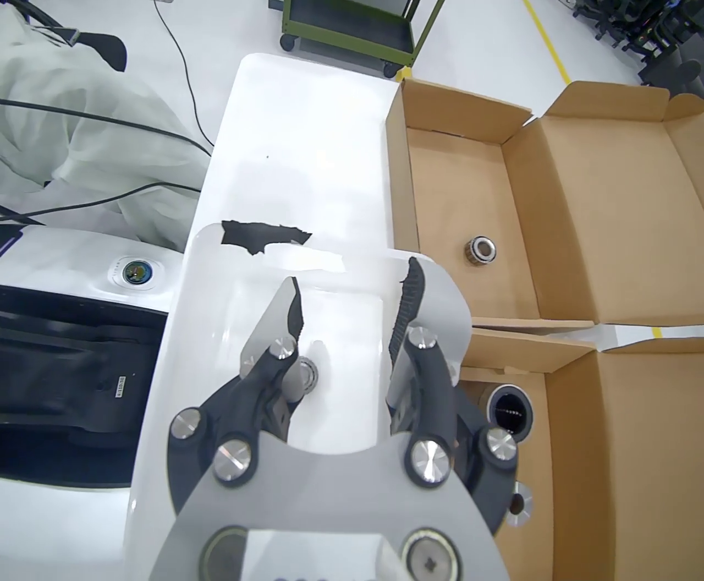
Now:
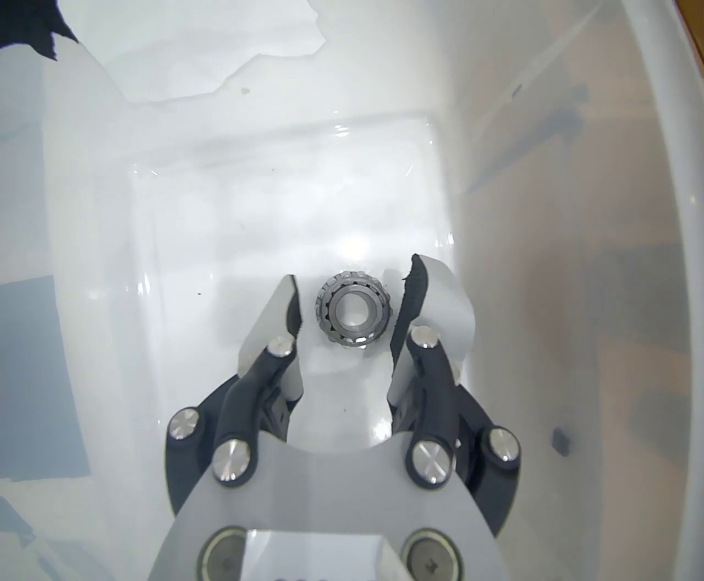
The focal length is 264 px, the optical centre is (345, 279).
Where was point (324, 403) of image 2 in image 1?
[298, 428]
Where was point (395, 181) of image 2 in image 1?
[360, 321]
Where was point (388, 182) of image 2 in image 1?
[357, 321]
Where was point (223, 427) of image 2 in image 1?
on the gripper
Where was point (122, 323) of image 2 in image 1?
[202, 357]
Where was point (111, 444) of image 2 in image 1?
[165, 429]
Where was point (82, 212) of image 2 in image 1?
[201, 293]
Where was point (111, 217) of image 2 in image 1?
[217, 300]
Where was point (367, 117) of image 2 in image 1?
[355, 289]
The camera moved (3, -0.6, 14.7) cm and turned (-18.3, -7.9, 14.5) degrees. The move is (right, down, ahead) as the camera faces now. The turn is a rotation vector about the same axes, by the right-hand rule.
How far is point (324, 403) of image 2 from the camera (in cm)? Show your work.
Match in image 1: (298, 428)
Lens distortion: small
With the camera's turn undone = (298, 428) rotated by (18.3, 7.9, -14.5) degrees = (362, 333)
Parallax in y = 333 - 403 = -70 px
Pixels from centre = 333 - 279 = 54 px
Depth = (focal length × move down - pixels from centre × move ahead) / parallax = (264 × (-0.6) - 54 × 14.7) / (-70) = (-158.4 - 793.8) / (-70) = -952.2 / (-70) = 13.6 cm
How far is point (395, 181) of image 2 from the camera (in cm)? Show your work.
Match in image 1: (360, 321)
Lens distortion: small
With the camera's turn undone = (360, 321) rotated by (18.3, 7.9, -14.5) degrees = (397, 227)
Parallax in y = 227 - 181 = 46 px
Pixels from centre = 227 - 279 = -52 px
Depth = (focal length × move down - pixels from centre × move ahead) / parallax = (264 × (-0.6) - (-52) × 14.7) / 46 = (-158.4 - (-764.4)) / 46 = 606 / 46 = 13.2 cm
